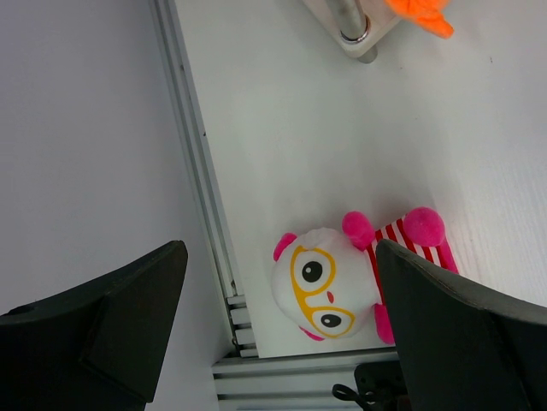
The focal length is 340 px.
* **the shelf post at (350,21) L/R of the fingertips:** right
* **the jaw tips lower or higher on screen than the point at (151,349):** higher
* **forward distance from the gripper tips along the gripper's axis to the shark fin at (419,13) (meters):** 0.22
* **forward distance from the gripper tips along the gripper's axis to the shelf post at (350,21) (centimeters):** 24
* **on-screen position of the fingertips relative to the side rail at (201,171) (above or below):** below
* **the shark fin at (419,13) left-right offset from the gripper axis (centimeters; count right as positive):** 11
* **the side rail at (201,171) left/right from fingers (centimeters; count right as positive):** -12
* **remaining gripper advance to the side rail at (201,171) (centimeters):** 28
